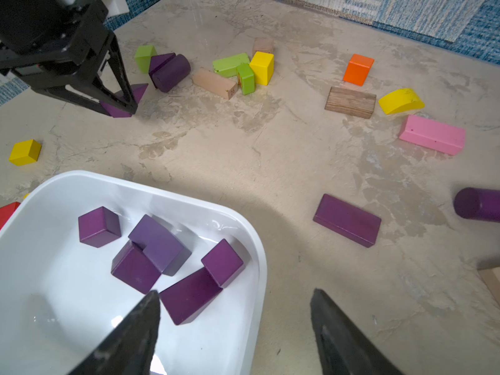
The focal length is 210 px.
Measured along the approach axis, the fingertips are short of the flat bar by 12 centimetres.
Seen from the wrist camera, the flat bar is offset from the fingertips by 11 centimetres right.
